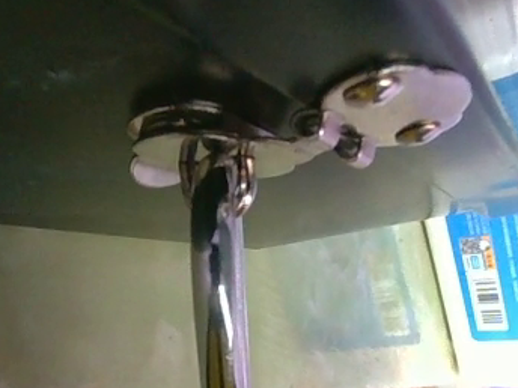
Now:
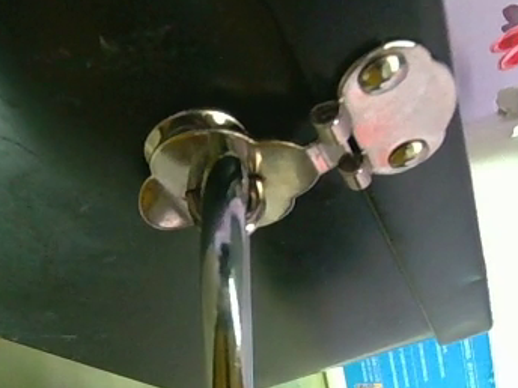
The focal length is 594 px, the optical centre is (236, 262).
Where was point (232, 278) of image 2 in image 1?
moved
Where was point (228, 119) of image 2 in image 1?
moved
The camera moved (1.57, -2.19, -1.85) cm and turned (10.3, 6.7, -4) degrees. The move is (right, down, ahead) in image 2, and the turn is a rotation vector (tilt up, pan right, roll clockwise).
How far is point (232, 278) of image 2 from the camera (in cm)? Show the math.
Same point in image 1: it moved, so can't triangulate
Estimated depth ≈ 7.0 cm
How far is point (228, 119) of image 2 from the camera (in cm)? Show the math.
Same point in image 1: it moved, so can't triangulate
Estimated depth ≈ 6.9 cm
